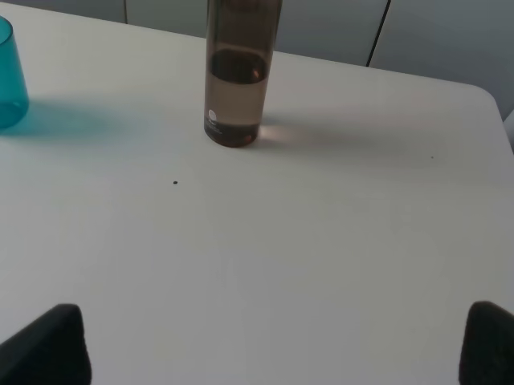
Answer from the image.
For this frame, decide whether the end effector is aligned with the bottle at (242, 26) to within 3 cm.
nope

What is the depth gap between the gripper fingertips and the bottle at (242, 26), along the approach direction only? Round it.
34 cm

